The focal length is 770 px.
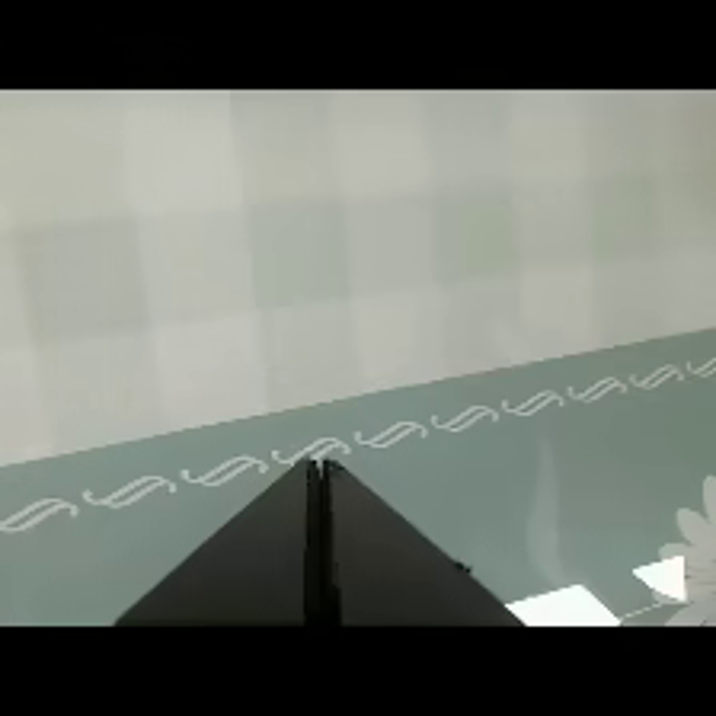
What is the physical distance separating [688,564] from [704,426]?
6.9cm

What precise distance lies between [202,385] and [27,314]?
6.4cm

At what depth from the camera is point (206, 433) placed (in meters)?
0.283

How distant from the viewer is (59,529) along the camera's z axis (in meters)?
0.265

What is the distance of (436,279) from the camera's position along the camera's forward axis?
31.4 cm

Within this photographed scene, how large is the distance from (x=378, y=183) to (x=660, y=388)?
17.2 cm

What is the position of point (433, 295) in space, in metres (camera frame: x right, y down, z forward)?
(0.041, -0.031, 0.314)

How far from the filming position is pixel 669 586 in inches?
14.82

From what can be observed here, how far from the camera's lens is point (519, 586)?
34.2 centimetres

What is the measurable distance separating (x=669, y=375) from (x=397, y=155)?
0.173 m

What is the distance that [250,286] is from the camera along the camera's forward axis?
285 millimetres

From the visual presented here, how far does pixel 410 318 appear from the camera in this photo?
0.311 meters

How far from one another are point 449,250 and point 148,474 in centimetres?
14.8

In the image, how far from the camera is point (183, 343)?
0.908ft

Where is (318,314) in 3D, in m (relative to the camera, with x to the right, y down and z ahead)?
(-0.006, -0.021, 0.296)

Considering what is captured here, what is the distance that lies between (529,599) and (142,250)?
0.739 ft

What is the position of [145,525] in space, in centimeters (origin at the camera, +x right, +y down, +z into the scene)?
(-6.8, 5.6, 27.7)

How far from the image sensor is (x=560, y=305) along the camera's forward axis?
34.0cm
